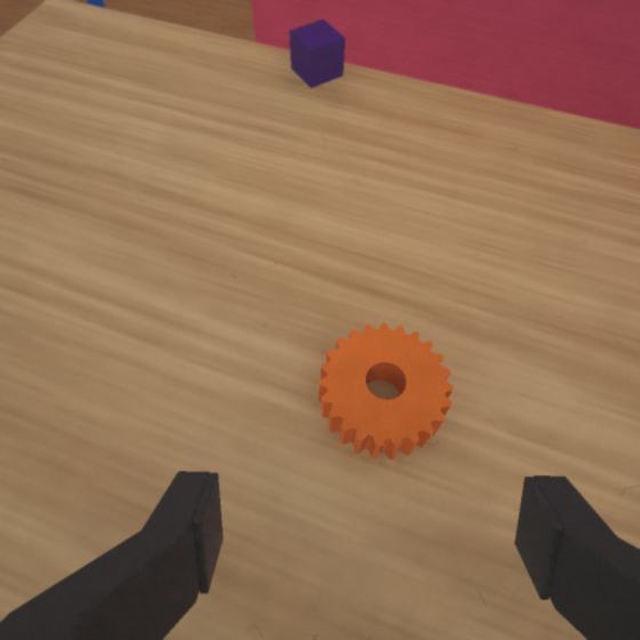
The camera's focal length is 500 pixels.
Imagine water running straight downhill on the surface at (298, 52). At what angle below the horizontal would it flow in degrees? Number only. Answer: 90
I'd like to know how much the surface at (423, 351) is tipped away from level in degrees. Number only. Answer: 0
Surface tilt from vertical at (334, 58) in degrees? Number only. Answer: 0
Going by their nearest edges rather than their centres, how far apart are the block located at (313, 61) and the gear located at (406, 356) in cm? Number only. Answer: 16.8
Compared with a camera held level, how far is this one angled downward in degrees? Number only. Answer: 59
